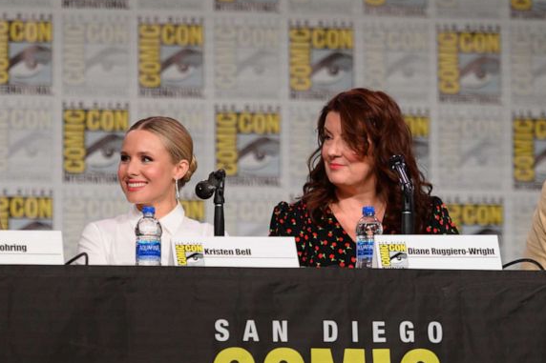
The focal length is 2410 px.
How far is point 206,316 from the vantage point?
5100mm

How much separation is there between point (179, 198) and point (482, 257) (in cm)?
444

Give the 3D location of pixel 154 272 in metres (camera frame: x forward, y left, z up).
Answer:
(5.11, 0.25, -0.19)

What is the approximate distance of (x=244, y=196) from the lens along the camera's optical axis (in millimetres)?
10062

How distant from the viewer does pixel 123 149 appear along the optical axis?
303 inches

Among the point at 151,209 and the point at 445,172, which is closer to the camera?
the point at 151,209

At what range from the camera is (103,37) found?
32.7 feet

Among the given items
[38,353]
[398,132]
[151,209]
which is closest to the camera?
[38,353]

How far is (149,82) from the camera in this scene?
32.8 ft

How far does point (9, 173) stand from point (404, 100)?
1.74 m

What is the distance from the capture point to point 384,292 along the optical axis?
5214 mm

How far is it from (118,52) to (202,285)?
4.94 metres

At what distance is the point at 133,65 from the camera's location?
999 centimetres

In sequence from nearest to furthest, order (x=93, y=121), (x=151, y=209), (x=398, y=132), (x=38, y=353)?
1. (x=38, y=353)
2. (x=151, y=209)
3. (x=398, y=132)
4. (x=93, y=121)

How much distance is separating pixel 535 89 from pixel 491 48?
0.85 ft

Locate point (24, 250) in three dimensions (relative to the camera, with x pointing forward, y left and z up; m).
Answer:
(5.32, 0.55, -0.15)

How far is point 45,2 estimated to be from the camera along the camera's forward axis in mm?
9940

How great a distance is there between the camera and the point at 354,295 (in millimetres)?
5198

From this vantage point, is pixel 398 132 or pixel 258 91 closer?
pixel 398 132

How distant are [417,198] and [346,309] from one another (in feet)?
6.95

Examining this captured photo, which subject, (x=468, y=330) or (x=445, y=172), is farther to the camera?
(x=445, y=172)

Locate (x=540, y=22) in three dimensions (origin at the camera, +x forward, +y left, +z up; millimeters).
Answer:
(10523, -1167, 695)

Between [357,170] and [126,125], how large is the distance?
107 inches
